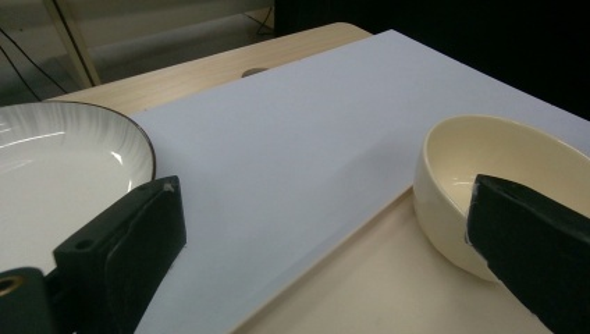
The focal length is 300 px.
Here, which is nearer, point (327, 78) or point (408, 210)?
point (408, 210)

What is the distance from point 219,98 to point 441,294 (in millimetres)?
261

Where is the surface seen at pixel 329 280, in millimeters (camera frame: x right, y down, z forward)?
(21, 71, 189)

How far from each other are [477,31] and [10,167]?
0.82 meters

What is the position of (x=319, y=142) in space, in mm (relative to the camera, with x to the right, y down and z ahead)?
(23, -23, 283)

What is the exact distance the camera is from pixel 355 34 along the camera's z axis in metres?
0.50

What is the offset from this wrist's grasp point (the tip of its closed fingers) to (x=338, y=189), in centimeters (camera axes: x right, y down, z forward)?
(2.6, 1.1, 13.3)

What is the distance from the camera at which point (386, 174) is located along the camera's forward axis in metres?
0.26

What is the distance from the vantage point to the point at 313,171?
10.12 inches

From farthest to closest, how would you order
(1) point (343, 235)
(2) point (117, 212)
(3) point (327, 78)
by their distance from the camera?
(3) point (327, 78) → (1) point (343, 235) → (2) point (117, 212)

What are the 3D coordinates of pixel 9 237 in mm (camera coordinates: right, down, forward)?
(-180, 44, 189)

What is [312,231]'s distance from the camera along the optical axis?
0.715 ft

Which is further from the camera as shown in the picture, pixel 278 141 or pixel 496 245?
pixel 278 141

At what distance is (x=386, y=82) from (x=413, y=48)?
0.411ft

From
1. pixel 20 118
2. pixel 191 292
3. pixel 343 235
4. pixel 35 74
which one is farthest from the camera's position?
pixel 35 74

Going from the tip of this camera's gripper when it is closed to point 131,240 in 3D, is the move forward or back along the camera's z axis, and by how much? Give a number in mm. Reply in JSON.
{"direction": "back", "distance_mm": 49}

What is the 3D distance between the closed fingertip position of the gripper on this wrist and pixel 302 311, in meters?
0.10

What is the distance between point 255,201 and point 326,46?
0.32m

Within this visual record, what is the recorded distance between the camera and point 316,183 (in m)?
0.25

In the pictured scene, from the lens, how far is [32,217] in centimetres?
19.9

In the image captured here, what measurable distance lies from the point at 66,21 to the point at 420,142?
4.317ft

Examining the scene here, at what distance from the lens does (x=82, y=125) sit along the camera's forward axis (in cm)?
23.7

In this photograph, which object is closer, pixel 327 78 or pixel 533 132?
pixel 533 132

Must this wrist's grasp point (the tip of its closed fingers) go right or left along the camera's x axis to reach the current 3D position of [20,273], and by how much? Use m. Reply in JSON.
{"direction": "left", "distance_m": 0.057}

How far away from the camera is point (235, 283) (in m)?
0.19

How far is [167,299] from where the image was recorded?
177 millimetres

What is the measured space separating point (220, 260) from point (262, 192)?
0.06 metres
